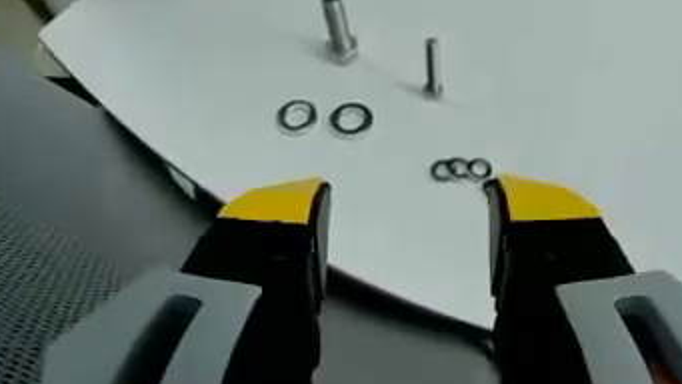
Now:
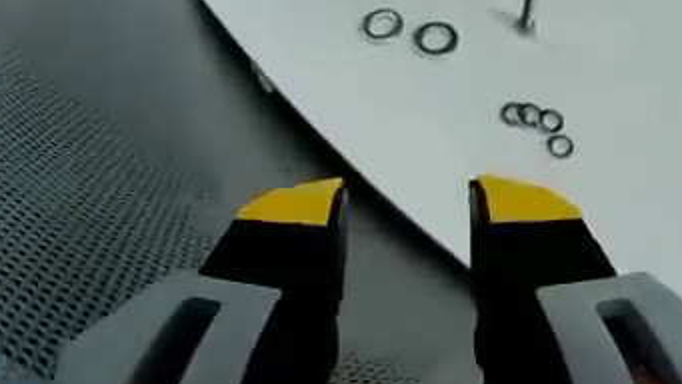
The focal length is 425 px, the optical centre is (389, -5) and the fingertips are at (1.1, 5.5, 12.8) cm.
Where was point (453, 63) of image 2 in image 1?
[372, 138]
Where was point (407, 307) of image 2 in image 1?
[403, 370]
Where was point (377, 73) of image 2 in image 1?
[301, 160]
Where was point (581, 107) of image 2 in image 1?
[506, 150]
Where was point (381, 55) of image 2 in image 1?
[301, 144]
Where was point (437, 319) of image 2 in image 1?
[436, 373]
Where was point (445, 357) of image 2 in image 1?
out of view
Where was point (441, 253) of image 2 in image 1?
[415, 313]
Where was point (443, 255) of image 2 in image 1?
[418, 314]
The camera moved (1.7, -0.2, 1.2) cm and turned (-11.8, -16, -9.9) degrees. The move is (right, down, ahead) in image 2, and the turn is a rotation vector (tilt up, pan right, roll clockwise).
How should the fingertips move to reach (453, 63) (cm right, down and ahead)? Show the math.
Same point in image 1: (372, 138)
Lens distortion: too large to triangulate
Estimated depth ≈ 32.1 cm
Right of the camera = (x - centre x) * depth / focal length = (453 - 389) * 32.1 / 425 = 4.8 cm
Down from the camera = (y - centre y) * depth / focal length = (63 - (-5)) * 32.1 / 425 = 5.1 cm
Offset = (right, down, depth) - fingertips = (4.8, 5.1, 32.1) - (1.1, 5.5, 12.8) = (3.7, -0.4, 19.3) cm
Between the fingers? no
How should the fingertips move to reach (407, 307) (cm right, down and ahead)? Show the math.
Same point in image 1: (403, 370)
Lens distortion: too large to triangulate
Estimated depth ≈ 19.5 cm
Right of the camera ≈ 1.0 cm
Down from the camera ≈ 17.8 cm
Offset = (right, down, depth) - fingertips = (1.0, 17.8, 19.5) - (1.1, 5.5, 12.8) = (-0.1, 12.3, 6.7) cm
Between the fingers? no
